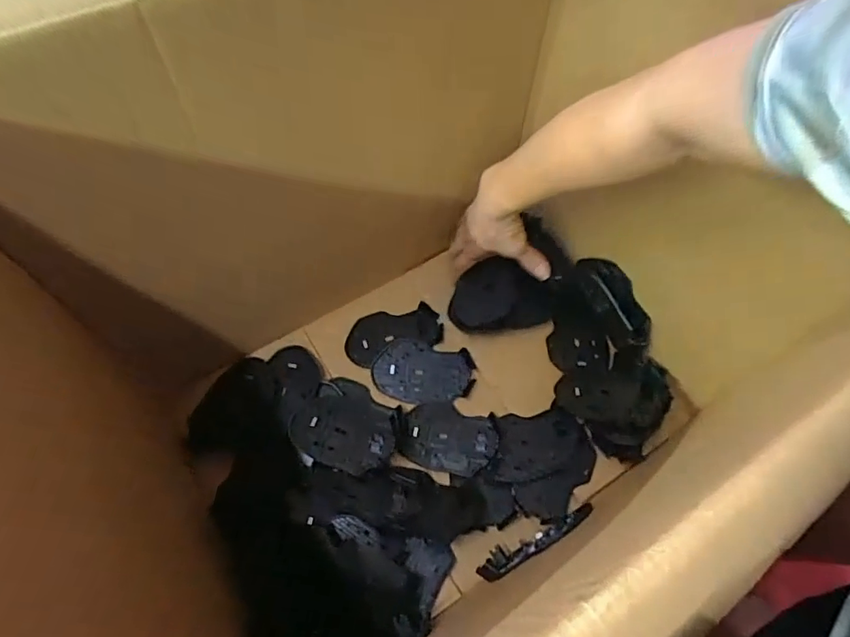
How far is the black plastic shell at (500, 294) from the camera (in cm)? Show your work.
Endpoints: (448, 305), (552, 305)
Actual size ≈ 12.6 cm
Size in the image = 552 - 448 = 104 px
Focal length ≈ 510 px
Depth = focal length × actual size / size in the image = 510 × 12.6 / 104 = 61.8 cm
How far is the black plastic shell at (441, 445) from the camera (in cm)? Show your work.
Endpoints: (397, 440), (498, 440)
Actual size ≈ 11.1 cm
Size in the image = 498 - 397 = 101 px
Depth = focal length × actual size / size in the image = 510 × 11.1 / 101 = 56.0 cm
